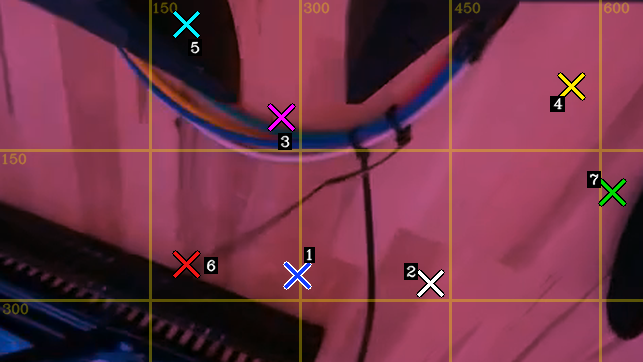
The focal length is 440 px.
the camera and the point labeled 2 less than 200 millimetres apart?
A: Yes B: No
B
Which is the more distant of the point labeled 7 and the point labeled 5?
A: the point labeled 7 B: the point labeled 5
A
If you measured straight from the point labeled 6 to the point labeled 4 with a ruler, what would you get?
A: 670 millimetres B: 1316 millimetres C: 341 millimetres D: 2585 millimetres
C
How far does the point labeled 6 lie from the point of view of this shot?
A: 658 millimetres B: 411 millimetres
B
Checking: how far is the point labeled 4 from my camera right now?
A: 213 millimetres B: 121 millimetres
A
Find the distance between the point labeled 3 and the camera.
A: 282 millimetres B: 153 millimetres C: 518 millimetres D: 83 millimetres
A
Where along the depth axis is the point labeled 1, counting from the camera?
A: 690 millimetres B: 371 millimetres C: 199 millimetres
B
